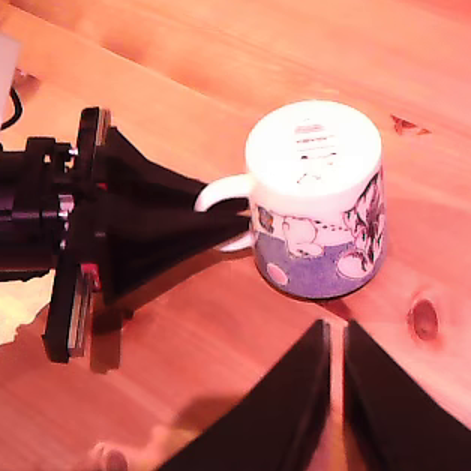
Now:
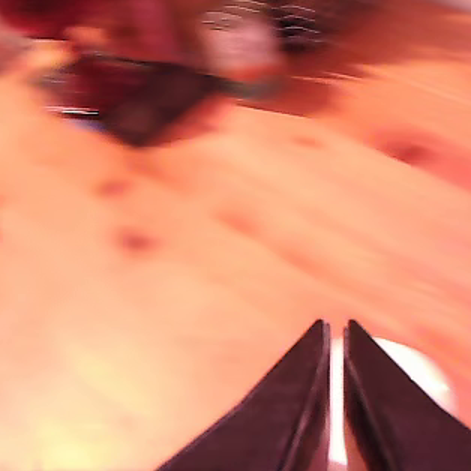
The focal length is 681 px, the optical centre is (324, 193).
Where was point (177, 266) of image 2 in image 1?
[68, 100]
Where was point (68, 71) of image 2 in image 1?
out of view
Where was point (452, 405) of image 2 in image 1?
[355, 198]
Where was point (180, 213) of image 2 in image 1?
[64, 45]
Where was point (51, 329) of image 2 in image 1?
out of view
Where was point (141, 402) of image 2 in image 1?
hidden
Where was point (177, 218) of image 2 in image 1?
[61, 50]
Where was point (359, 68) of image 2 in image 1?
out of view
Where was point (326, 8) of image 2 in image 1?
out of view
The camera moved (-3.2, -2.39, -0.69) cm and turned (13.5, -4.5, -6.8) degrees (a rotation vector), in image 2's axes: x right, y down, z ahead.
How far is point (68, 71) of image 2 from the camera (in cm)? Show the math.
Match in image 1: out of view, so can't triangulate
Depth by eye: about 67.6 cm
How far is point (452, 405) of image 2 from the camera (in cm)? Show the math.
Match in image 1: (355, 198)
Lens distortion: small
With the camera's turn undone = (355, 198) rotated by (-13.5, 4.5, 6.8) degrees = (400, 369)
Shift in x = 400 - 452 = -52 px
Pixels from centre = 400 - 324 = 76 px
Depth = (focal length * move right - pixels from centre * move ahead) / shift = (681 * (-3.2) - 76 * (-0.69)) / (-52) = (-2179.2 - (-52.44)) / (-52) = -2126.76 / (-52) = 40.9 cm
